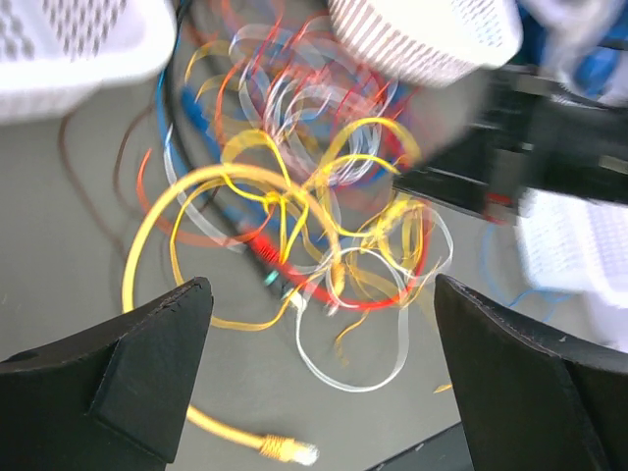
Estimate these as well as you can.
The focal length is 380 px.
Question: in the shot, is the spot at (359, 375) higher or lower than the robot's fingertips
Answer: lower

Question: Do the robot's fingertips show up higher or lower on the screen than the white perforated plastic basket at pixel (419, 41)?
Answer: lower

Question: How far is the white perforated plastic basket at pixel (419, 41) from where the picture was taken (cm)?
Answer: 39.6

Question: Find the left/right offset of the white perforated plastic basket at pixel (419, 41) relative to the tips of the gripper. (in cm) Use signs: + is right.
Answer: +10.0

